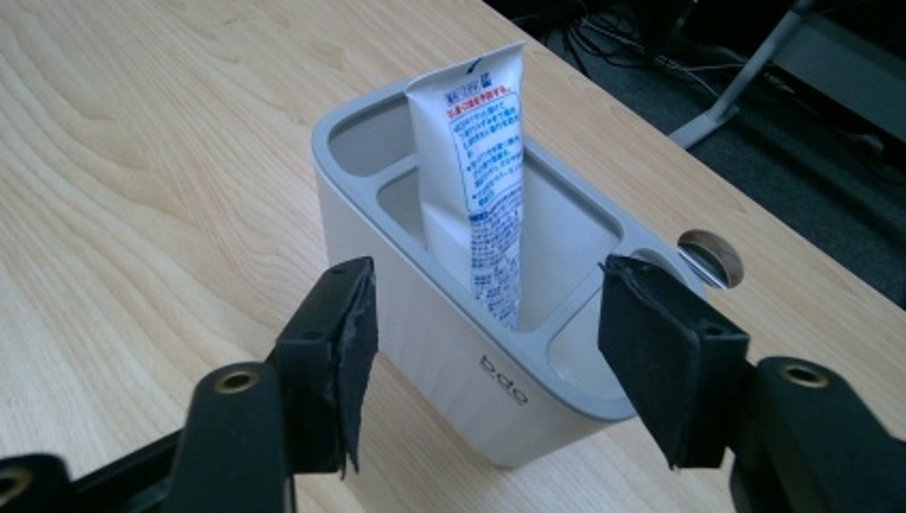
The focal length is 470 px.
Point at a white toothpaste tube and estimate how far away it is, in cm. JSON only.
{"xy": [464, 97], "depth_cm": 16.2}
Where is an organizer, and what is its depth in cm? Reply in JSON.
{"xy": [520, 385], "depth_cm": 14.6}
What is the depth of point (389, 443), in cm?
22.5
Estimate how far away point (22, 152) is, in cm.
27.7
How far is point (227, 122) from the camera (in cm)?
31.8
